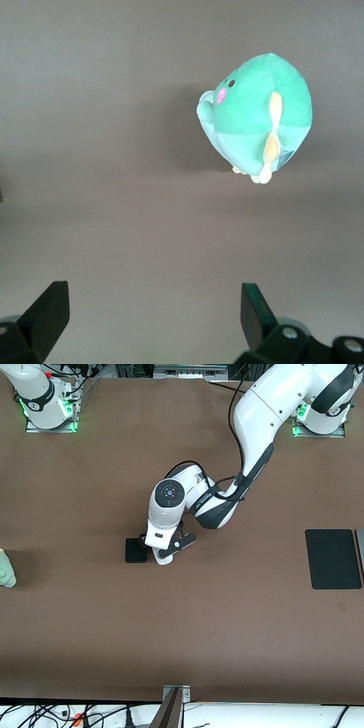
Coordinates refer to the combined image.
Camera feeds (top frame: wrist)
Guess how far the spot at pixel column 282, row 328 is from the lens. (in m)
0.109 m or so.
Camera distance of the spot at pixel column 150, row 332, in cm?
Roughly 59.0 cm.
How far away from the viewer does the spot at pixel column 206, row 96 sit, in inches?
That's 15.8 in.
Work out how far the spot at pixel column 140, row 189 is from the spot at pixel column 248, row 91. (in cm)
Somewhere around 26.7 cm.
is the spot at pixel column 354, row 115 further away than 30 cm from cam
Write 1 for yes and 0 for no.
1
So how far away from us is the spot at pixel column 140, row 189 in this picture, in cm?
Its depth is about 49.6 cm.
